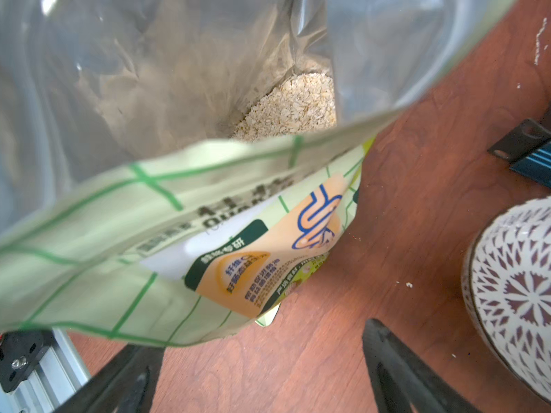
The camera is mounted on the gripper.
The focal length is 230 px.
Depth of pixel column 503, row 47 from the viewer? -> I'd say 24.4cm.
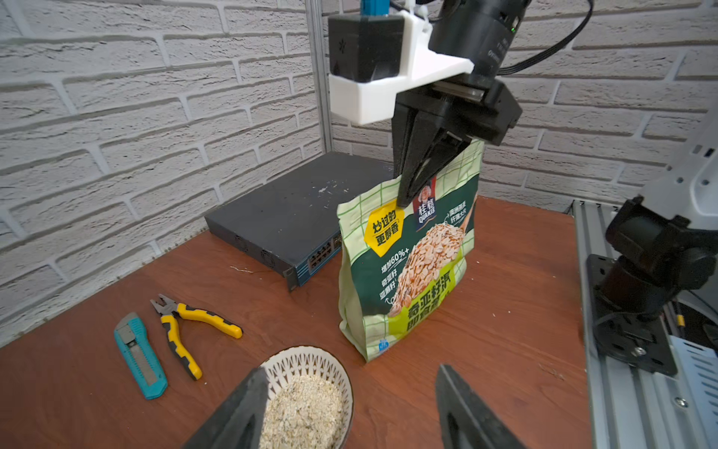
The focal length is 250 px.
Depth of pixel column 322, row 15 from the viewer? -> I'd say 71.8cm.
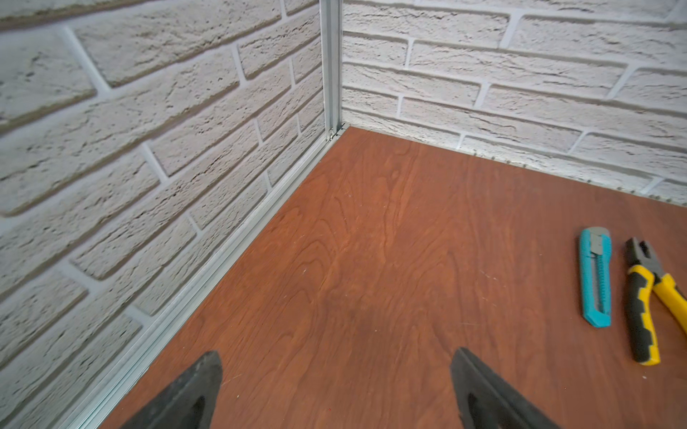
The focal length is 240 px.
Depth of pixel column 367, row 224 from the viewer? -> I'd say 37.5cm.
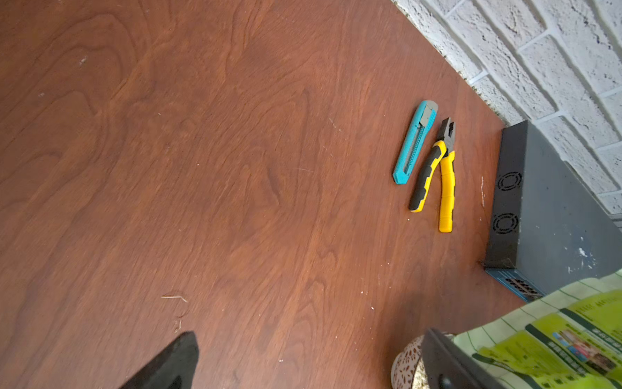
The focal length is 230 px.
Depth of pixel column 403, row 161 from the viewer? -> I'd say 32.8cm.
